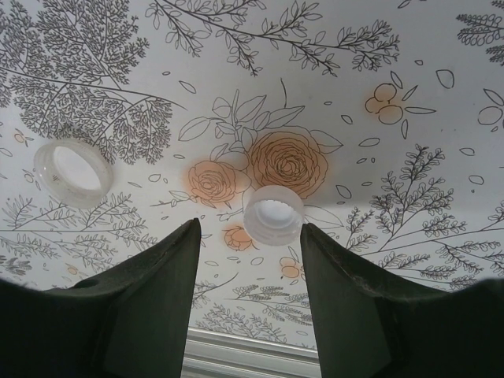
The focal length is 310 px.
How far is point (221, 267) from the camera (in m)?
0.20
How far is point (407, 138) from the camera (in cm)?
13.3
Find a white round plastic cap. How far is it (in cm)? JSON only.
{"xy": [72, 169], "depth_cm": 17.1}
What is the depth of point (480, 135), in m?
0.13
